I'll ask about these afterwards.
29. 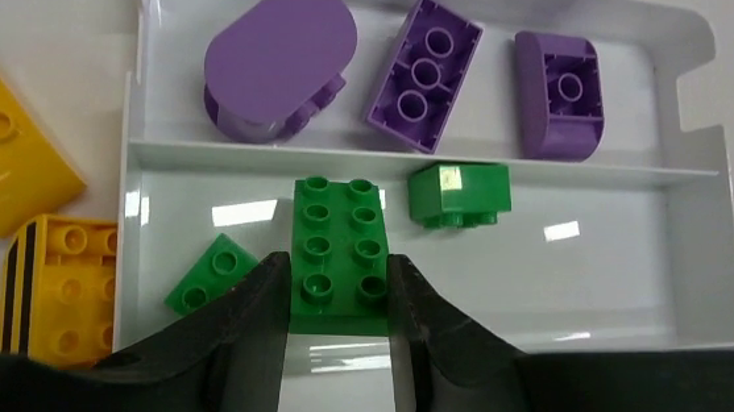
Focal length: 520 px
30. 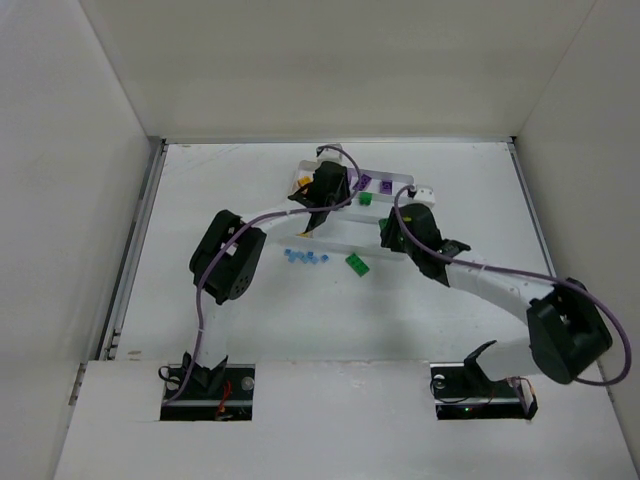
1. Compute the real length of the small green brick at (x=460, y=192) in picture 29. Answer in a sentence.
Based on the photo, the length of the small green brick at (x=460, y=192) in picture 29 is estimated at 1.7 inches.
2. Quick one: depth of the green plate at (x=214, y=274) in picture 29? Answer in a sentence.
The camera sees the green plate at (x=214, y=274) in picture 29 at a depth of 7.2 inches.
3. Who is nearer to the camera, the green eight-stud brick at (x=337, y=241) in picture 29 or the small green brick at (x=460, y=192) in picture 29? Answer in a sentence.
When the green eight-stud brick at (x=337, y=241) in picture 29 and the small green brick at (x=460, y=192) in picture 29 are compared by distance to the camera, the closer is the green eight-stud brick.
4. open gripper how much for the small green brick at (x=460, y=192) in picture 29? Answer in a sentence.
The span of the small green brick at (x=460, y=192) in picture 29 from edge to edge is 1.0 inches.
